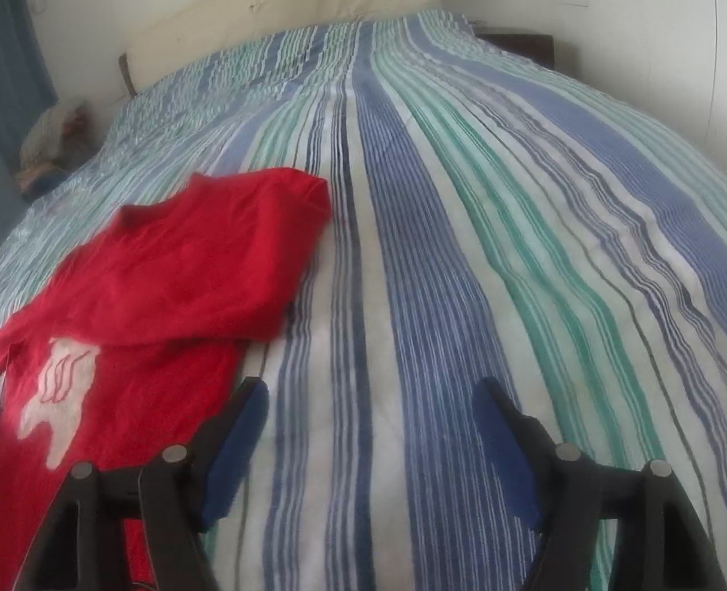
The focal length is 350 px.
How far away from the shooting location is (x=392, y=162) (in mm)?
309

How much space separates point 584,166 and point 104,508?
34.8 cm

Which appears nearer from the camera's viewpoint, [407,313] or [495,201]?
[407,313]

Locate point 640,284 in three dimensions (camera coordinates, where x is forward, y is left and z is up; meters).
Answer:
(0.156, -0.161, 0.006)

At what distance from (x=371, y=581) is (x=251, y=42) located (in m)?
1.754

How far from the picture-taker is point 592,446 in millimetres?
114

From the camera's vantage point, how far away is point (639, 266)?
6.46 inches

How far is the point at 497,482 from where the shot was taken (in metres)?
0.117

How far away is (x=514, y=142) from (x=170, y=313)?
32.3 cm

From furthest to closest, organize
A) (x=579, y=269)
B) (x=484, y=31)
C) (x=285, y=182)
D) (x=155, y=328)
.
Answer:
(x=484, y=31), (x=285, y=182), (x=155, y=328), (x=579, y=269)

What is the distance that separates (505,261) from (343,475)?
0.152 m

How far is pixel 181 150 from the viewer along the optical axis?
61.5 cm

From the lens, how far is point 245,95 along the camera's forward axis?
94.8 centimetres

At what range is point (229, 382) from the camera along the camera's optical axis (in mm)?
179

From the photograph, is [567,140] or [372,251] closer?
[372,251]

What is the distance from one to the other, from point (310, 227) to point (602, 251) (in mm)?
204

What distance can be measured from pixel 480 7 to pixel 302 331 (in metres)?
1.945

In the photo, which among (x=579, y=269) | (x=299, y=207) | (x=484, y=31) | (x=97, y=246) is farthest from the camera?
(x=484, y=31)

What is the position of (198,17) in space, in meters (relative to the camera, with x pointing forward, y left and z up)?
(1.154, 0.818, 1.359)

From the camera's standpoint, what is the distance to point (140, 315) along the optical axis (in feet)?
0.750

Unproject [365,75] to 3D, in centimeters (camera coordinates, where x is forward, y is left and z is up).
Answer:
(67.4, -0.4, 49.5)

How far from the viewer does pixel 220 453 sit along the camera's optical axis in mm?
74

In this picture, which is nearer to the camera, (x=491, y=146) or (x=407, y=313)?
(x=407, y=313)
